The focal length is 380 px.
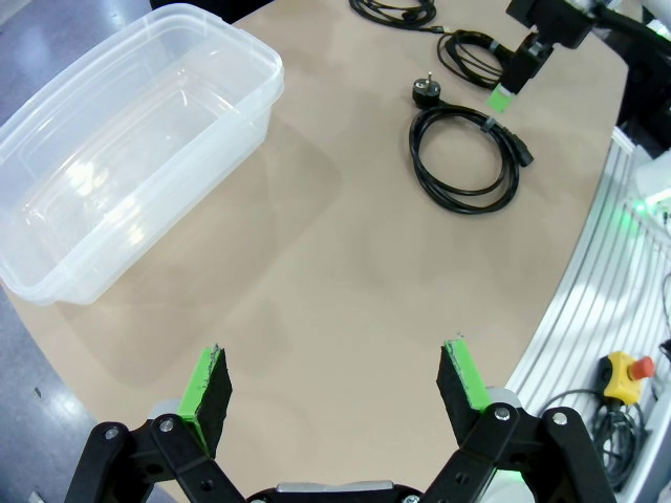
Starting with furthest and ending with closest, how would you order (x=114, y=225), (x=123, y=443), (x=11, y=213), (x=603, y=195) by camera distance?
(x=603, y=195), (x=11, y=213), (x=114, y=225), (x=123, y=443)

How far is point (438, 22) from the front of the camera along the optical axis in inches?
22.19

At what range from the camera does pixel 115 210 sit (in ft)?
0.865

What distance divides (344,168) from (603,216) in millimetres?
600

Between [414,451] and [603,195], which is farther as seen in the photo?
[603,195]

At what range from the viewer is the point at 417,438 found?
0.347 metres

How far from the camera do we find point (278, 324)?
1.207 ft

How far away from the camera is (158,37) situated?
37.9 centimetres

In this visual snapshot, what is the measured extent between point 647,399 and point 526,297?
489mm

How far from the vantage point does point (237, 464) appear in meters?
0.318

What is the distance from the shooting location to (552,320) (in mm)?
569

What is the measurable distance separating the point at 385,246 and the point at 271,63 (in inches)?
8.90

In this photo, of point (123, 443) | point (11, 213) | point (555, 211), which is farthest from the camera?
point (555, 211)

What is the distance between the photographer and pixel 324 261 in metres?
0.395

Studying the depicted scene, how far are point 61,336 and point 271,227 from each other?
265mm

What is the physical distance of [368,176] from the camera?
435 millimetres

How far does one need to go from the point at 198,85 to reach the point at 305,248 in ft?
0.871

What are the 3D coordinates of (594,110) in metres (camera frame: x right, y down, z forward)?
(0.490, -0.276, 0.557)

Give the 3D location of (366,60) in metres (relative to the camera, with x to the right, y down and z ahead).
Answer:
(0.047, -0.287, 0.502)

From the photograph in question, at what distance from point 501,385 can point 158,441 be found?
382mm

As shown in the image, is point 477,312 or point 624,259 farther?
point 624,259

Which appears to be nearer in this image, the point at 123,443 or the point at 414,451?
the point at 123,443

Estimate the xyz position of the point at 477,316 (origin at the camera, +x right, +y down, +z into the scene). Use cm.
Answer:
(15.8, 6.6, 39.7)
